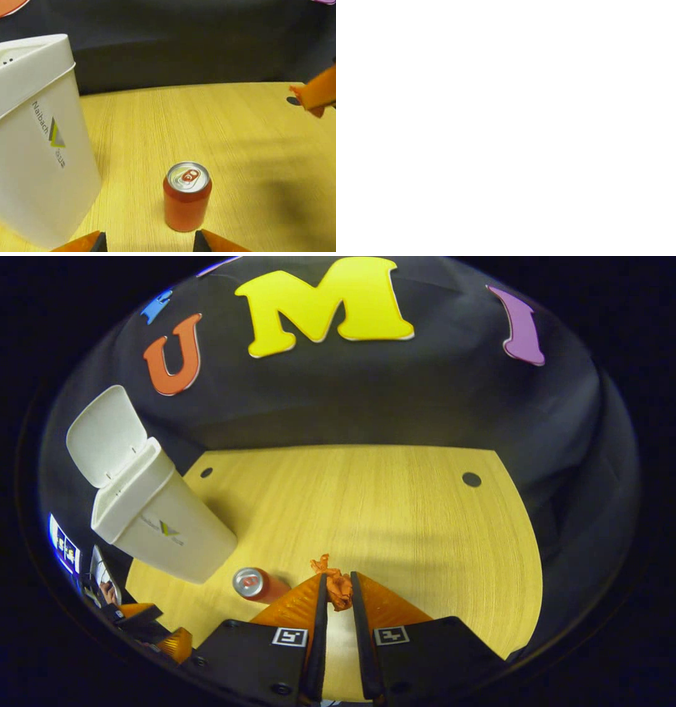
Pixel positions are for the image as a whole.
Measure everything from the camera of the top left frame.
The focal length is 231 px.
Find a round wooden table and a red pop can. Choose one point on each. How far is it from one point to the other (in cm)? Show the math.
Round wooden table: at (273, 166), depth ≈ 40.9 cm
Red pop can: at (187, 195), depth ≈ 25.6 cm
Difference across the image ≈ 19.4 cm
Depth difference = 40.9 − 25.6 = 15.3 cm
Distance = √(difference across the image² + depth difference²) = √(19.4² + 15.3²) = 24.7 cm
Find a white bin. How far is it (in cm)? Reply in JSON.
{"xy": [12, 144], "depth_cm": 18.7}
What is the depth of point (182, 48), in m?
0.543
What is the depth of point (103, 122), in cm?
54.7
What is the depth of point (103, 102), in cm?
61.9
